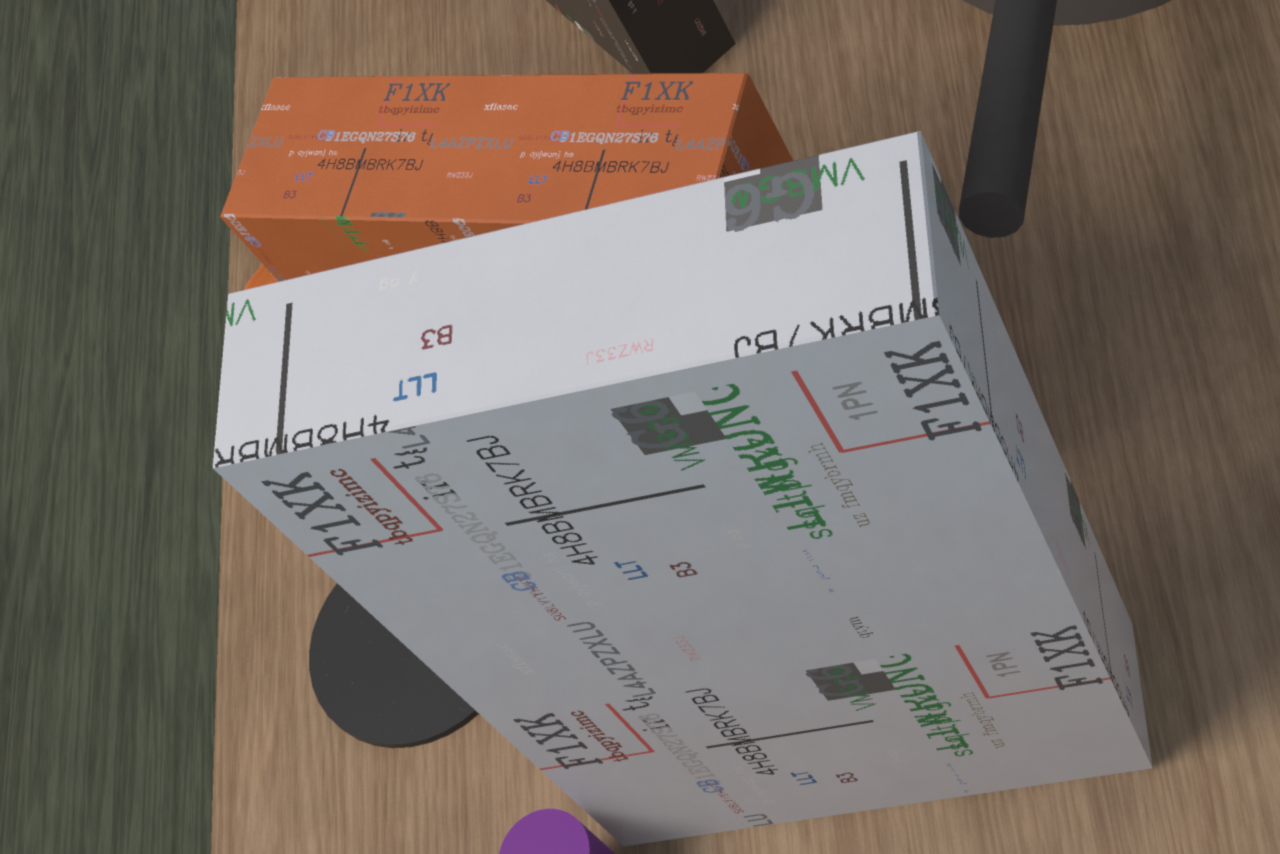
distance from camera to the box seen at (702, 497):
60 centimeters
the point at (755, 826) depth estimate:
81 centimeters
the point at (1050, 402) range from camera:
85 centimeters
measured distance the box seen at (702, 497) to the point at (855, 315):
9 centimeters
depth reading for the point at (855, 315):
54 centimeters
